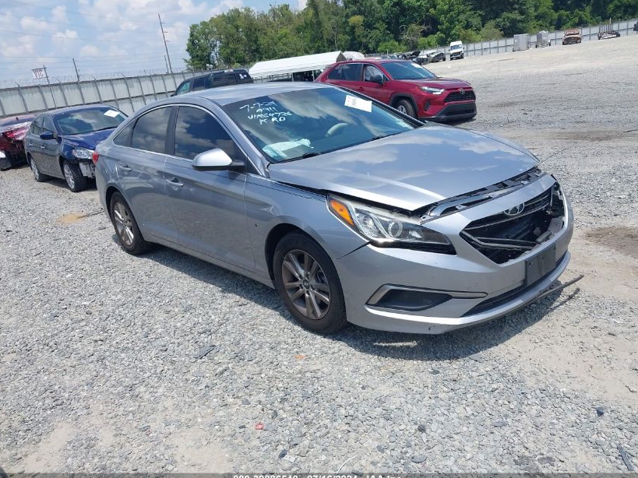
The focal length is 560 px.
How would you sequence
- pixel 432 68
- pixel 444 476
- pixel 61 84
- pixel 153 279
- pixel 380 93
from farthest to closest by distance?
pixel 432 68, pixel 61 84, pixel 380 93, pixel 153 279, pixel 444 476

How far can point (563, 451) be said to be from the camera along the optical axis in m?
2.75

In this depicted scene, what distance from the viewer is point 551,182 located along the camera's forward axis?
4042 mm

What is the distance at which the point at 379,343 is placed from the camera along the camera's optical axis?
3973 mm

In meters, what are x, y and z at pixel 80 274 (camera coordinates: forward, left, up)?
(6.40, 2.70, -0.40)

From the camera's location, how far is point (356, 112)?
521 centimetres

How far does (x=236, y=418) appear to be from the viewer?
3.40 metres

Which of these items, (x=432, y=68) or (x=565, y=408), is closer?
(x=565, y=408)

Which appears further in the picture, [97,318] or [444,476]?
[97,318]

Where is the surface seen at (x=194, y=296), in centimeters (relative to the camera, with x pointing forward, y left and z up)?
(528, 117, -54)

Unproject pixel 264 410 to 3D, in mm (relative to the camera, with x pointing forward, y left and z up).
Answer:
(3433, 332, -1047)

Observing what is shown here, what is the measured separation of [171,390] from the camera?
3.81m

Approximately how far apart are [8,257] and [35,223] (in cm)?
183

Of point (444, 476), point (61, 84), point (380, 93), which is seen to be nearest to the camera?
point (444, 476)

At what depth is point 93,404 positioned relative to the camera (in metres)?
3.80

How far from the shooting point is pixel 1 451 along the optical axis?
3.47 metres

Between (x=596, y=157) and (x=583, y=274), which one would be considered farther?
(x=596, y=157)

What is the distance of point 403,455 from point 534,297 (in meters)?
1.45

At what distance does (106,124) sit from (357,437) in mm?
10754

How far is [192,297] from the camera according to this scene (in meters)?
5.25

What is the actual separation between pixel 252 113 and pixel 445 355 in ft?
8.47

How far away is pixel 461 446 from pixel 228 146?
9.64 ft

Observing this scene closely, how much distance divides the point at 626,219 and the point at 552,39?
7673 centimetres
